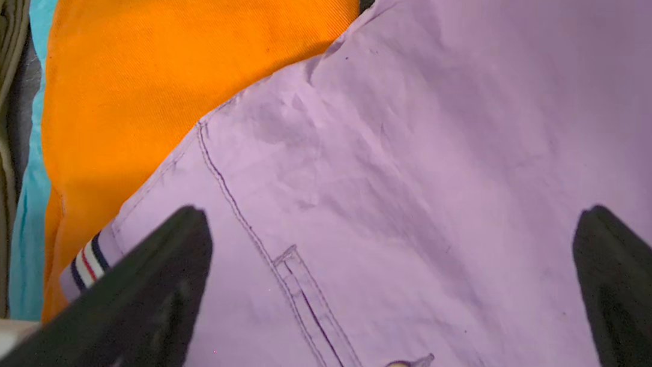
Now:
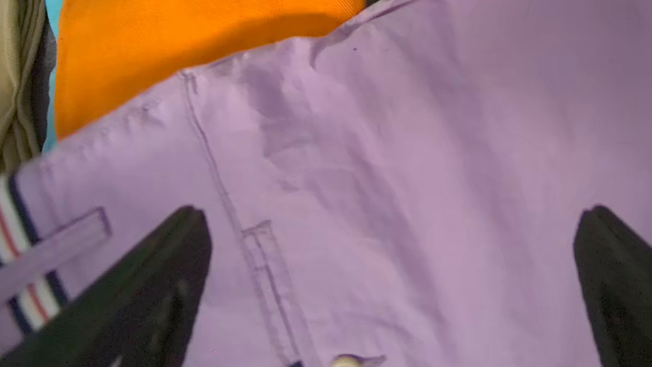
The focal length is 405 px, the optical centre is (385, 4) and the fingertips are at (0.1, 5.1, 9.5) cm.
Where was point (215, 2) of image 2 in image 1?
[210, 15]
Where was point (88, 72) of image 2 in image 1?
[77, 90]
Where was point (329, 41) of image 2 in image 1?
[322, 56]
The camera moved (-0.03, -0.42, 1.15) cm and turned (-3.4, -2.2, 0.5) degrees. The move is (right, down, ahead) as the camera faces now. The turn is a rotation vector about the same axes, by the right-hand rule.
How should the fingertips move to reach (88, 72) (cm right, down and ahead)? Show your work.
In image 1: (77, 90)
Lens distortion: small, but non-square pixels can throw off triangulation
Depth ≈ 26.9 cm
Right of the camera ≈ -19.8 cm
Down from the camera ≈ 4.3 cm
Offset = (right, down, depth) − fingertips = (-19.8, 4.3, 26.9) − (0.1, 5.1, 9.5) = (-19.9, -0.8, 17.4) cm
Between the fingers? no
